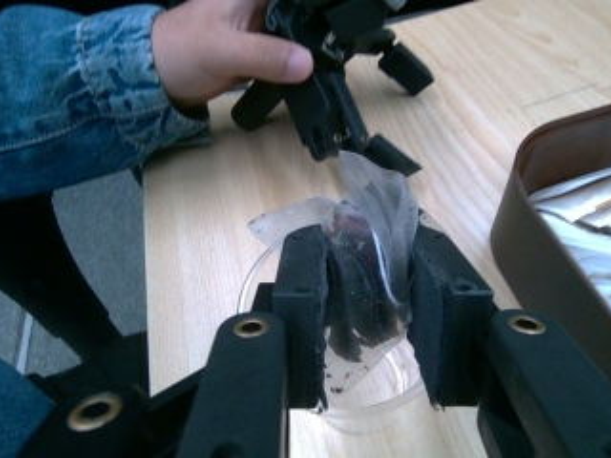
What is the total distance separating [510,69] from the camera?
1.069ft

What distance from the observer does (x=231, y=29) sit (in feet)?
0.773

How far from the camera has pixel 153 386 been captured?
0.740 feet

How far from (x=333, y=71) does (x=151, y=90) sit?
4.38 inches

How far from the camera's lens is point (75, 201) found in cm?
119.6

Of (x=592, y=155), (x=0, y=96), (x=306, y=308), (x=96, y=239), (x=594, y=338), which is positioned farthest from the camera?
(x=96, y=239)

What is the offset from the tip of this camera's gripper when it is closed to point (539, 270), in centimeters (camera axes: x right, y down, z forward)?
(9.2, 1.2, 7.2)

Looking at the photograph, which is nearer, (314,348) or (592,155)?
(314,348)

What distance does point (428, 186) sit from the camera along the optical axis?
271 mm

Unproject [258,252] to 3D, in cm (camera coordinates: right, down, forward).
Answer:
(-2.9, 1.5, 26.4)

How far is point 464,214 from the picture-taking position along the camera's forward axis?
253 millimetres

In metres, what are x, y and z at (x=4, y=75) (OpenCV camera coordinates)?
(-0.179, -0.092, 0.255)

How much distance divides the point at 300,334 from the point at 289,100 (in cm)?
20.0

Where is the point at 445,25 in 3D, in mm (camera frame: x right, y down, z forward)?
(129, -187, 374)

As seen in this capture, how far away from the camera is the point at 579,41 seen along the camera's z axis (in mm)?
333

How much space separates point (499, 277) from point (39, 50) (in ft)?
0.979

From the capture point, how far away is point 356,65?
36.1 centimetres

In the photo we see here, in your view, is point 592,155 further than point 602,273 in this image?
Yes

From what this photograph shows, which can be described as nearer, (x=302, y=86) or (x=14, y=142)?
(x=302, y=86)

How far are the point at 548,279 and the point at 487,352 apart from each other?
13.5cm

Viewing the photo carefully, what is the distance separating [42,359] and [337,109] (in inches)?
37.92

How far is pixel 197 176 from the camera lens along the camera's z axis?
0.312 metres

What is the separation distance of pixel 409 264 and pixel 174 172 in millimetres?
265

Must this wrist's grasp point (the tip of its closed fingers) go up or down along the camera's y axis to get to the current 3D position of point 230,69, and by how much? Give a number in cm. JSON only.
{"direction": "up", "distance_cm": 9.9}

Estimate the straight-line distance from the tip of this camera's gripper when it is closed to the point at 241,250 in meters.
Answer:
0.165

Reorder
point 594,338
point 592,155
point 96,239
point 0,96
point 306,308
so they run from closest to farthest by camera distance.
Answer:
point 306,308 < point 594,338 < point 592,155 < point 0,96 < point 96,239

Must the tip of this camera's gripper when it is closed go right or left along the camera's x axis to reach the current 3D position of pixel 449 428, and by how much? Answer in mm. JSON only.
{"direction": "right", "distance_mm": 52}
